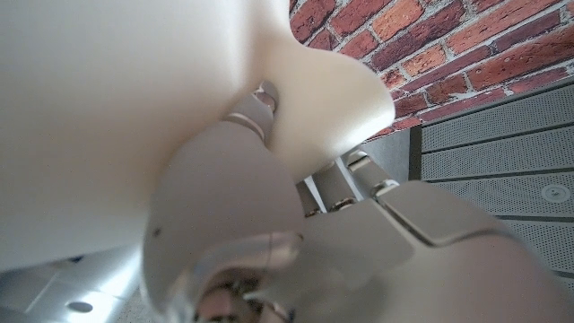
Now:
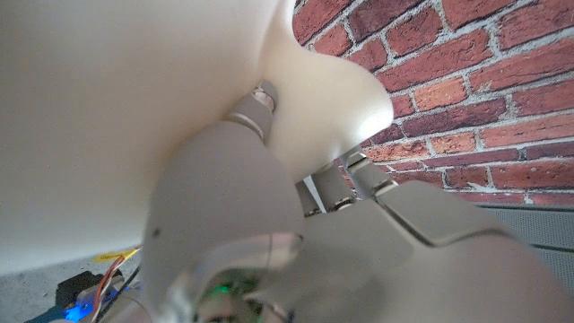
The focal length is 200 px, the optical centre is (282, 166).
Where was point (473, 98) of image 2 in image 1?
[429, 10]
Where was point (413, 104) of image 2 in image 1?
[375, 37]
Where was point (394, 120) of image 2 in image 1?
[362, 60]
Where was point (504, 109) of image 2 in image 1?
[463, 9]
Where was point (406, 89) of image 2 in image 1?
[364, 24]
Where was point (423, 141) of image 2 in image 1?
[396, 69]
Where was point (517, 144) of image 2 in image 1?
[485, 41]
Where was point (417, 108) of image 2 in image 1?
[380, 39]
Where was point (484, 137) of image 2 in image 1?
[452, 45]
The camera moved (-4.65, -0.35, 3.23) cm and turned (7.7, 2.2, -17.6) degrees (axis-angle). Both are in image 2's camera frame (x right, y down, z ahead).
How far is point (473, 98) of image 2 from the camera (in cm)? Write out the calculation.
In image 1: (429, 10)
Lens distortion: small, but non-square pixels can throw off triangulation
Depth ~ 40.6 cm
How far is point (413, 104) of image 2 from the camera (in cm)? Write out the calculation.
In image 1: (375, 37)
Lens distortion: small, but non-square pixels can throw off triangulation
Depth ~ 47.5 cm
